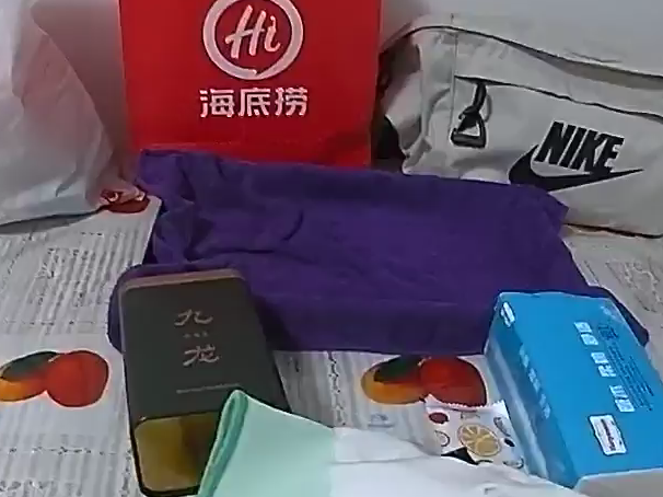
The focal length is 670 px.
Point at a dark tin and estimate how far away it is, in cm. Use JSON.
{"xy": [192, 367], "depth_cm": 34.4}
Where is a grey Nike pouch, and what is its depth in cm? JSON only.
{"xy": [547, 126], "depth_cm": 56.6}
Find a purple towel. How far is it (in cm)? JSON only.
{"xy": [350, 246], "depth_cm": 55.3}
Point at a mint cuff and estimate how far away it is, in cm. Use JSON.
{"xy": [269, 472], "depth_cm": 31.0}
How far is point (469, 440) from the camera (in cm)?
38.5
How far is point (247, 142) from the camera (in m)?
0.599
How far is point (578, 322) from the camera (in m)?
0.392
